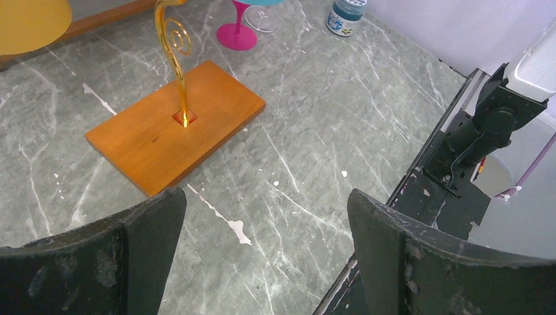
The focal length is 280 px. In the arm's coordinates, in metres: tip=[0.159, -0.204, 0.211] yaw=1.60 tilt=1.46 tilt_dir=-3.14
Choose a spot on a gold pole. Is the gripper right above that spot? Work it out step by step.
Gold pole: pixel (160, 22)
Going straight down, the gripper lands at: (230, 270)
Error right in the image ≈ -0.101 m
Error up in the image ≈ 0.196 m
Image right, in the arm's axes = (cos(yaw), sin(yaw)) = (cos(1.60), sin(1.60)) = (-0.029, 1.000)
Image up, in the arm's axes = (-sin(yaw), cos(yaw)) = (-1.000, -0.029)
Move = error right × image right + error up × image up = -0.101 × (-0.029, 1.000) + 0.196 × (-1.000, -0.029) = (-0.193, -0.107) m
New position = tip + move = (0.159, -0.204) + (-0.193, -0.107) = (-0.034, -0.311) m
Distance to move = √((-0.193)² + (-0.107)²) = 0.221 m
Lined up (within 0.02 m)? 0.221 ≥ 0.02, so no
